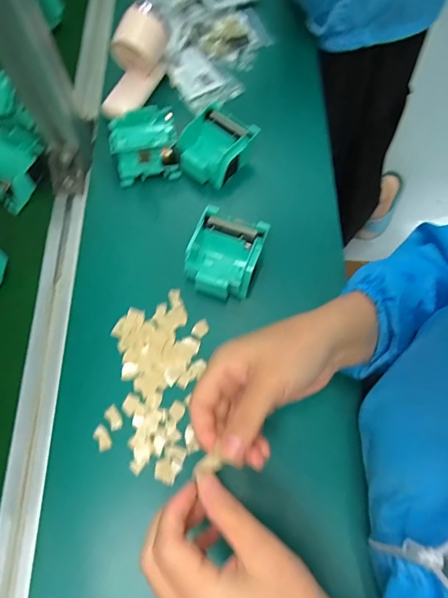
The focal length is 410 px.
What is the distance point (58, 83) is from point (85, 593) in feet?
1.57

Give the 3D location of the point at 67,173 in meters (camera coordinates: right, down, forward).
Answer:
(-0.183, -0.146, 0.482)

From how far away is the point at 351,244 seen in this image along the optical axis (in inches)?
49.18

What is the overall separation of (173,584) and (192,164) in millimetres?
400

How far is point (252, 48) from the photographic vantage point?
563 millimetres

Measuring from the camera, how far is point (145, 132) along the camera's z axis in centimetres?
47.9

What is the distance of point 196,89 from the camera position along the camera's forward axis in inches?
21.20

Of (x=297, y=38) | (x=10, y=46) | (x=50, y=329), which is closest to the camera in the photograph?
(x=10, y=46)

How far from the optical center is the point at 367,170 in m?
1.00

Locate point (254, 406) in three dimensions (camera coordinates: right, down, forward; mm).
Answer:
(21, 74, 285)

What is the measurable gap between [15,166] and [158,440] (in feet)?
1.14

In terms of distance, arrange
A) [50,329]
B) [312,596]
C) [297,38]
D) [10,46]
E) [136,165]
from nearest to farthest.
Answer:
[312,596], [10,46], [50,329], [136,165], [297,38]

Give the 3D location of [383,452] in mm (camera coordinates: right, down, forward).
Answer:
(120, 115, 310)

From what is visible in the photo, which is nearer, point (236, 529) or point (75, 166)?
point (236, 529)

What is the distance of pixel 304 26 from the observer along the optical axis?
550 mm

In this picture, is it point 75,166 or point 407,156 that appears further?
point 407,156

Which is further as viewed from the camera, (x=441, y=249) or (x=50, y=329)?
(x=50, y=329)

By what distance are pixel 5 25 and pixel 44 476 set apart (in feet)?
1.29

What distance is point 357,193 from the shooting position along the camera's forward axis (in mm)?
1076

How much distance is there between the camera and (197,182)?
49.0cm

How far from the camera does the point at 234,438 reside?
288mm

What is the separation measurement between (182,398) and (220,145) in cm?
29.6

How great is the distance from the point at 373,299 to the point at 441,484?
5.53 inches
